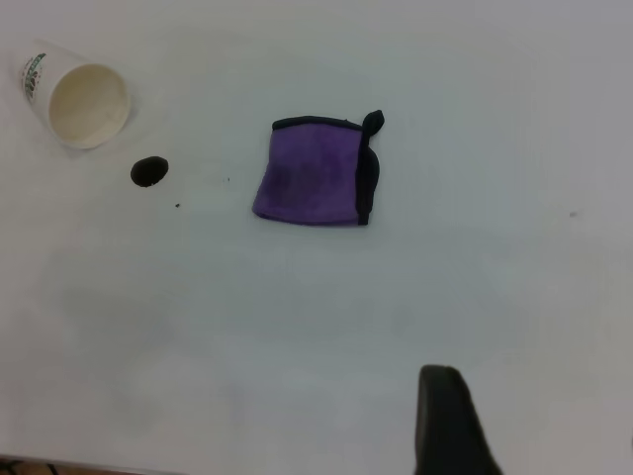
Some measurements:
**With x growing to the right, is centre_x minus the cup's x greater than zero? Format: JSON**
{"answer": "yes"}

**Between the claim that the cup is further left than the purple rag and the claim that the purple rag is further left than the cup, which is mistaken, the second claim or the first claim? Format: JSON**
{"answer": "the second claim"}

